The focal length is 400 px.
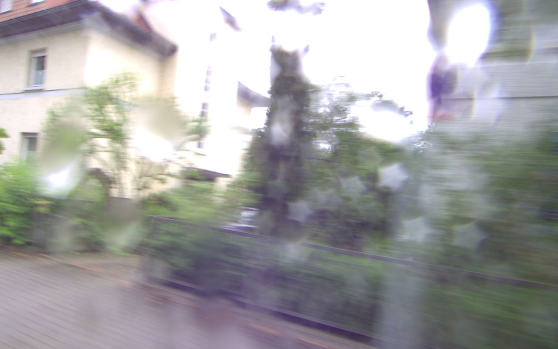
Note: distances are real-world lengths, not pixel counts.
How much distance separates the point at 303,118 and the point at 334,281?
92.9 inches

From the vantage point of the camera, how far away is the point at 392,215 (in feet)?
45.9

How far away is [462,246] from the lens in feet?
21.5

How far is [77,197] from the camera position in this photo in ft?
25.3

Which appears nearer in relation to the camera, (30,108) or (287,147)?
(287,147)

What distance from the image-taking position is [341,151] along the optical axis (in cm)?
1038

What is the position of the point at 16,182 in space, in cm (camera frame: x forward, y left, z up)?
(694, 483, -14)

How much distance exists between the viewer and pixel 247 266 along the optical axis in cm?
470

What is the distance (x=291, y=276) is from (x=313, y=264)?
272mm

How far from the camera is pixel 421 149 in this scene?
371 cm

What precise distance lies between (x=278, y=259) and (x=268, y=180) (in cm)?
129

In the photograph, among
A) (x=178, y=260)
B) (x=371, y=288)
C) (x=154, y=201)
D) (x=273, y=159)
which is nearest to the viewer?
(x=371, y=288)

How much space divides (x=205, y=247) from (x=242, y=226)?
62 centimetres

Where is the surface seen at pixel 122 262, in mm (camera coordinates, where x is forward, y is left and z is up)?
(7878, 3239, -1750)

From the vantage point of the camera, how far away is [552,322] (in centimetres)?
369

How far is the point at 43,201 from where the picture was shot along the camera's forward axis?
6.68 metres

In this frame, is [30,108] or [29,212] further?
[30,108]

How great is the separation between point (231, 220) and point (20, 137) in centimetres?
1243

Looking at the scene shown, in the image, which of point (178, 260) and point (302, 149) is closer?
point (178, 260)

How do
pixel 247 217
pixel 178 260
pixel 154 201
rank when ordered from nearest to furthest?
pixel 178 260
pixel 247 217
pixel 154 201

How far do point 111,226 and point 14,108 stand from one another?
777 centimetres

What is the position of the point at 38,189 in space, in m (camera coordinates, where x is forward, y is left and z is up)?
(7.21, 4.58, -0.26)

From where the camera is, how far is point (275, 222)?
5578 mm
